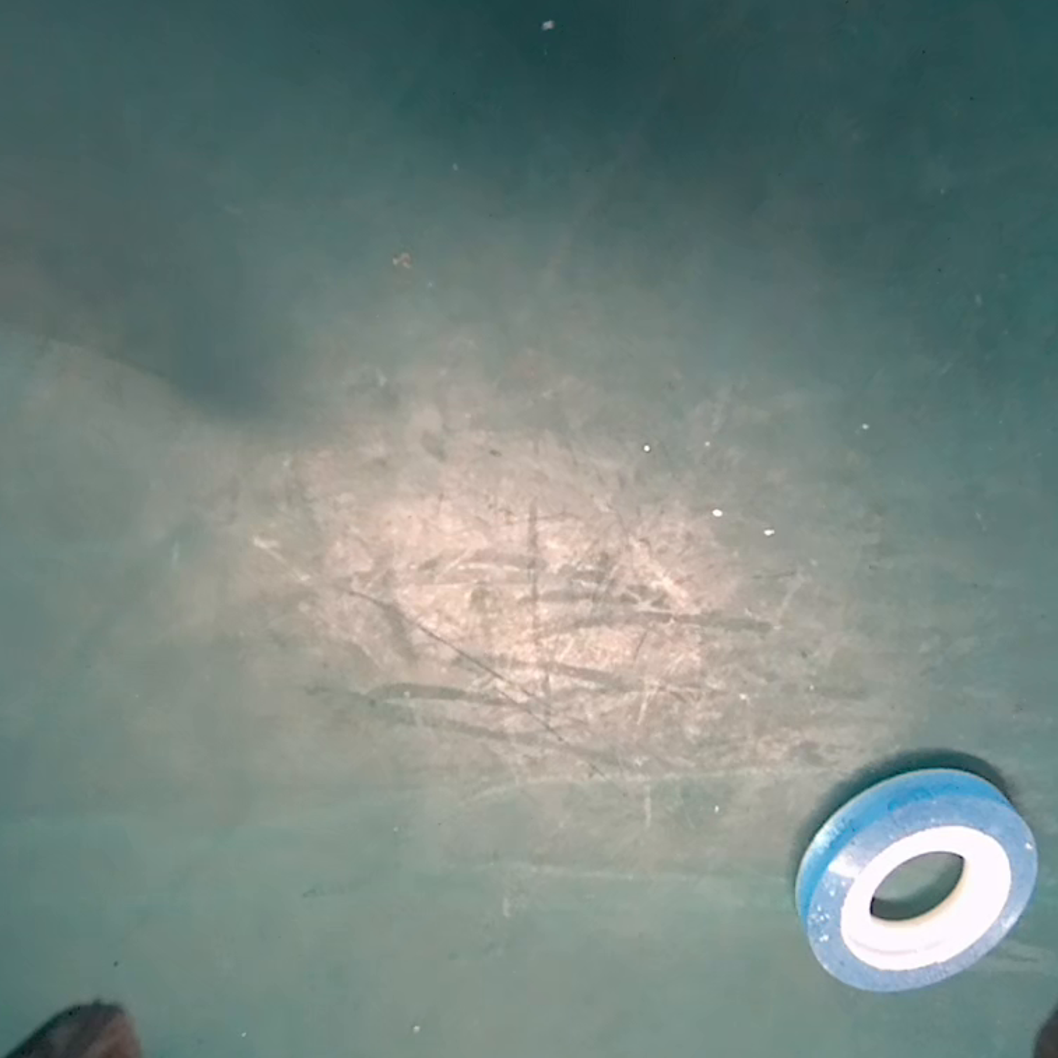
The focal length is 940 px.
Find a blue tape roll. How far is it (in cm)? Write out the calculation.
Pixel: (938, 811)
Endpoints: (808, 940), (1020, 819)
Size in the image = √((1020 - 808)² + (940 - 819)²) = 244 px
Physical size ≈ 5.4 cm
Distance = focal length × physical size / size in the image = 940 × 5.4 / 244 = 20.8 cm
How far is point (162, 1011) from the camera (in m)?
0.197
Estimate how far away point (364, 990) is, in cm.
20.4
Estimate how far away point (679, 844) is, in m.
0.201
